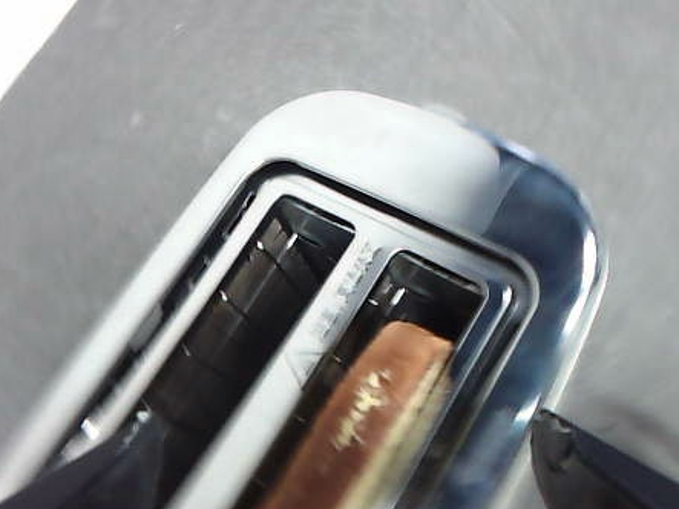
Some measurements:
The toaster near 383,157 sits 27 cm from the camera.
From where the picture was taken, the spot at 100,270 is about 49 cm away.
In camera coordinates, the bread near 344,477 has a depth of 17 cm.
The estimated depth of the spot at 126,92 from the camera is 56 cm.
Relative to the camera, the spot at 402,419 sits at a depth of 18 cm.
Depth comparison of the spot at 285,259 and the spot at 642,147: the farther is the spot at 642,147.
